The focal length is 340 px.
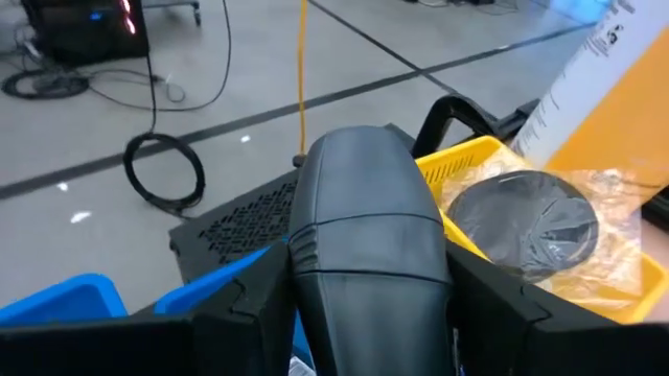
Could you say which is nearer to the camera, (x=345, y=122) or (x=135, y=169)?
(x=135, y=169)

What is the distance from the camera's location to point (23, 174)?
3.998 ft

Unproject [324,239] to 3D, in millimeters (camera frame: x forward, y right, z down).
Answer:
(82, -3, 12)

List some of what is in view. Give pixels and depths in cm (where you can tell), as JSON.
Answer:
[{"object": "yellow bin", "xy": [476, 166], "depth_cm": 26.1}, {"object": "bagged dark mesh puff", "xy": [523, 226]}, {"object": "small dark grey bottle", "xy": [365, 209], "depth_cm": 8.5}]

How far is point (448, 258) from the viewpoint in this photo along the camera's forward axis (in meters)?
0.090

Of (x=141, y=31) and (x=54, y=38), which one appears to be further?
(x=141, y=31)

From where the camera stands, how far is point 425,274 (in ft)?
0.257

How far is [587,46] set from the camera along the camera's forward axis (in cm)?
23.8

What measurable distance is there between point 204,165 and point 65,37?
1034mm

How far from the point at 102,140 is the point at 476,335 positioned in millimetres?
1690

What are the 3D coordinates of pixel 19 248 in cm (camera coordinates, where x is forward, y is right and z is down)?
(103.4, -98.2, 17.4)

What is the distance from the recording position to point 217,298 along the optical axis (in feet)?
0.219

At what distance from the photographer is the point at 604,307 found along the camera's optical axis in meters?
0.191

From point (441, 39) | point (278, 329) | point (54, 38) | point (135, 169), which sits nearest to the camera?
point (278, 329)

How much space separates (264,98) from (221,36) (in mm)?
792

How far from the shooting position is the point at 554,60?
9.522 ft

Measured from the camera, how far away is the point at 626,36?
208 mm

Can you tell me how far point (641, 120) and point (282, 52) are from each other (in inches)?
88.84
